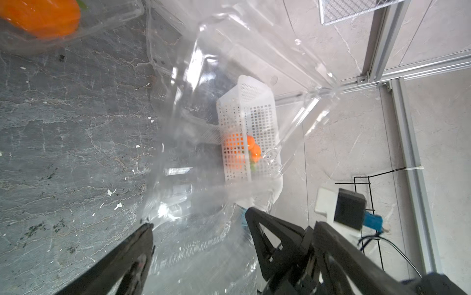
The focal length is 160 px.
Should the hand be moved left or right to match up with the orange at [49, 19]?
Left.
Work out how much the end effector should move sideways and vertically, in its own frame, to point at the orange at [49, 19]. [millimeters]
Left by 189 millimeters and up by 116 millimeters.
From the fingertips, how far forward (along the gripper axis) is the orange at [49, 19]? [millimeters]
140 millimeters.
